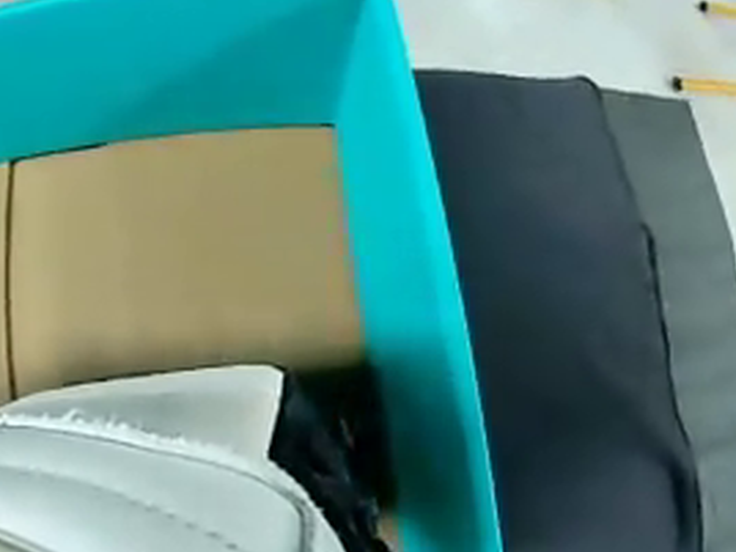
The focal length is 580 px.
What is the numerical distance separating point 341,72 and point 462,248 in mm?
131

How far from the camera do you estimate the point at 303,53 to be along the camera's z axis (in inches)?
11.24

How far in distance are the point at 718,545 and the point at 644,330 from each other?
6.89 inches

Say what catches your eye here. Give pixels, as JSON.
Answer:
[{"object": "teal wall", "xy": [396, 234]}]

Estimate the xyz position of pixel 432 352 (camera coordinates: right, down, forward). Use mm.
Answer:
(24, 29, 215)

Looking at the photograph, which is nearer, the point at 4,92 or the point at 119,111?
the point at 4,92

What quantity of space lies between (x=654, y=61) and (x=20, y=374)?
5.762ft

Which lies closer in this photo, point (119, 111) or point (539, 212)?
point (119, 111)

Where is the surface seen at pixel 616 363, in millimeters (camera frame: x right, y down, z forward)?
(166, 55, 357)

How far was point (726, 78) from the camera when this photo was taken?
5.131ft

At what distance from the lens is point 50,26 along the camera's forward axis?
8.63 inches

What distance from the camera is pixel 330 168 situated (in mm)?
350

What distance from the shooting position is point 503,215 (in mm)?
370

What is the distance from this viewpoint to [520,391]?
339 mm

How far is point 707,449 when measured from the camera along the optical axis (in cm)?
35.5

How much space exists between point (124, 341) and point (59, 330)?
42 millimetres

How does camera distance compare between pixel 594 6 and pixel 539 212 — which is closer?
pixel 539 212

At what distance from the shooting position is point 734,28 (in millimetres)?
1673
